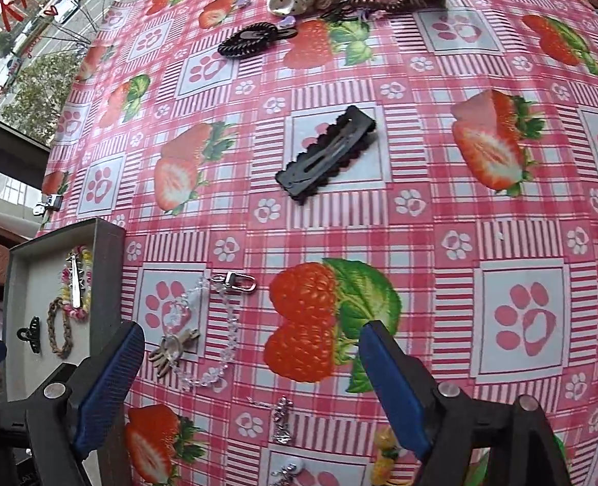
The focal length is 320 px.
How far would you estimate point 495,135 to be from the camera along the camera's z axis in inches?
7.33

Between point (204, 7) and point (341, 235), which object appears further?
point (204, 7)

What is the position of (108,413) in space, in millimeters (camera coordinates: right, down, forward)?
(-51, 49, 67)

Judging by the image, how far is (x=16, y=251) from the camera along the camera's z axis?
0.931ft

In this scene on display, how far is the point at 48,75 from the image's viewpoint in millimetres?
3033

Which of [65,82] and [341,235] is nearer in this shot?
[341,235]

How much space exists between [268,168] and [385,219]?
9.6cm

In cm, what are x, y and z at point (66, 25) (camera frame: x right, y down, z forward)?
(-335.4, -338.2, 291.8)

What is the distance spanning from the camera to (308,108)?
9.31 inches

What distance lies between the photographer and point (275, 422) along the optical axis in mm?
182

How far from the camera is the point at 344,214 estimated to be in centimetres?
20.7

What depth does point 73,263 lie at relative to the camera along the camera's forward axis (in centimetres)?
25.8

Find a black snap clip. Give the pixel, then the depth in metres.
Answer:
(326, 154), 0.217 metres

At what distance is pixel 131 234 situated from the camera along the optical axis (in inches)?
10.27

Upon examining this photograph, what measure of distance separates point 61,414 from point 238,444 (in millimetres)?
165

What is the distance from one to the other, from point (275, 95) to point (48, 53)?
5.318m

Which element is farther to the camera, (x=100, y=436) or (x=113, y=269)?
(x=113, y=269)

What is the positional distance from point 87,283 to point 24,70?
5315mm

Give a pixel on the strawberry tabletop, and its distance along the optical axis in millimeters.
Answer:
(412, 220), 193 millimeters
